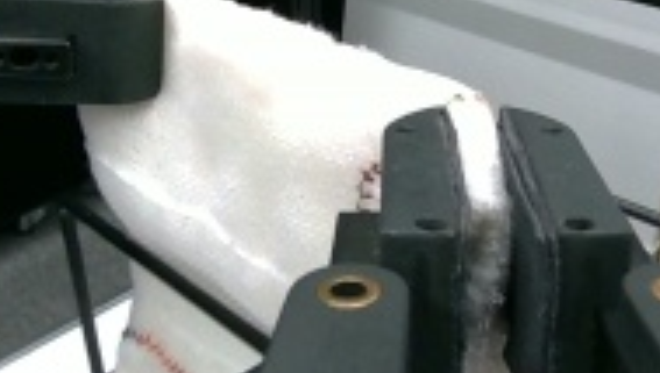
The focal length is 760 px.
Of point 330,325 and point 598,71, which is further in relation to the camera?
point 598,71

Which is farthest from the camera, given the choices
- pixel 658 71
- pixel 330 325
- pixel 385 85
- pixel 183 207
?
pixel 658 71

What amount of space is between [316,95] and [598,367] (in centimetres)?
7.9

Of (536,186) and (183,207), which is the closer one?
(536,186)

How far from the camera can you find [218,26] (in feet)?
0.554

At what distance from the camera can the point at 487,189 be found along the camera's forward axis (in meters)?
0.098

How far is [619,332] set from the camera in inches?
2.75

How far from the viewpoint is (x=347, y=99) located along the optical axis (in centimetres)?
13.5

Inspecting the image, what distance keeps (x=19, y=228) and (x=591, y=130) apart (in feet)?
4.035

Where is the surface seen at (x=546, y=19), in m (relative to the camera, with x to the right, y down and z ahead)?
(0.424, -0.326, 1.425)

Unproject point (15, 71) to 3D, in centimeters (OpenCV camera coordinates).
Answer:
(-6.3, -2.4, 16.0)

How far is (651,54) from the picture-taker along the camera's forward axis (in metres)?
1.298

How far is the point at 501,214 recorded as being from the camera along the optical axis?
9.5 cm

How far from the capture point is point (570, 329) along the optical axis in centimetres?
7.8

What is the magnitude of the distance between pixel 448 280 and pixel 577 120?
1.475 metres

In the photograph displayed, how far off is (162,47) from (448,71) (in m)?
1.537

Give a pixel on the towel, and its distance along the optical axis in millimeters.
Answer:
[263,158], 144 millimeters

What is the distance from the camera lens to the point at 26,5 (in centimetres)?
15.9
